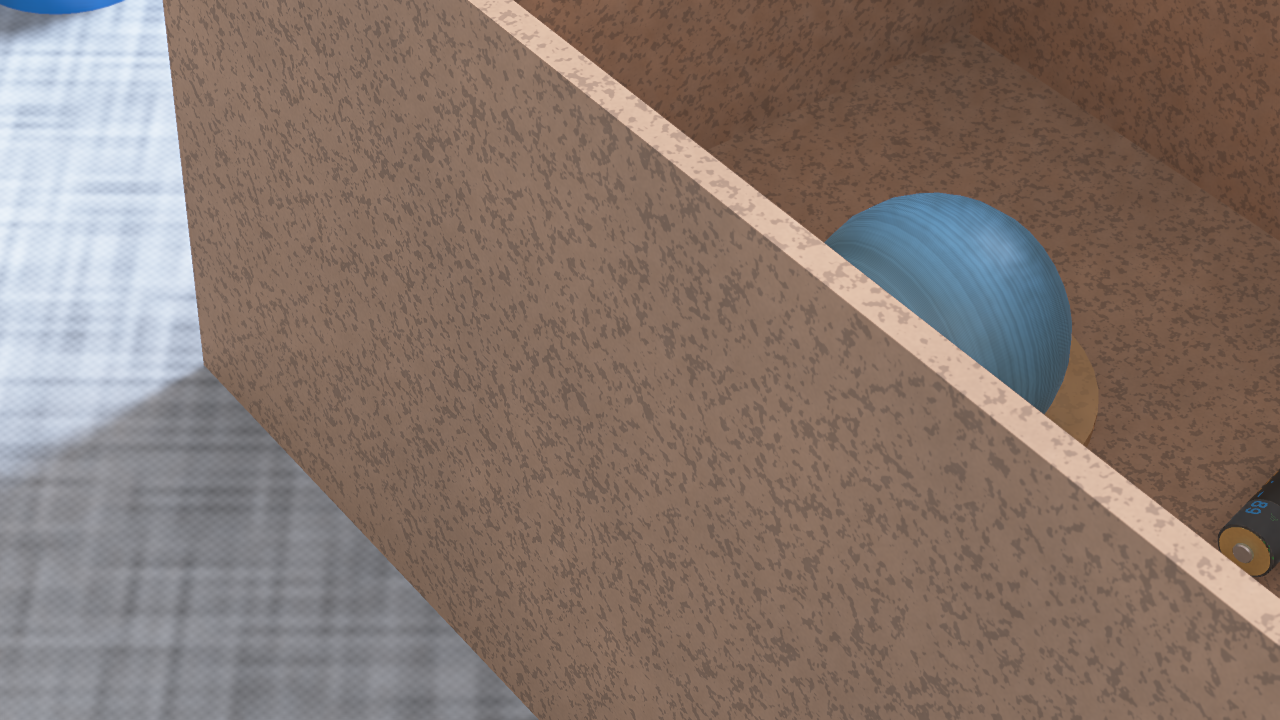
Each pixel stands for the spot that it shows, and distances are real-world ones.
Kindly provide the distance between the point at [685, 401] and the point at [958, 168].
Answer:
About 271 millimetres
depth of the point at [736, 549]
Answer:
About 425 millimetres
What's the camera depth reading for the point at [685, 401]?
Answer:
About 419 millimetres
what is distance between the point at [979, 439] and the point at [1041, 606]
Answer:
About 27 millimetres
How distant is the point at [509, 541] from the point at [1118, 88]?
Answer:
About 264 millimetres
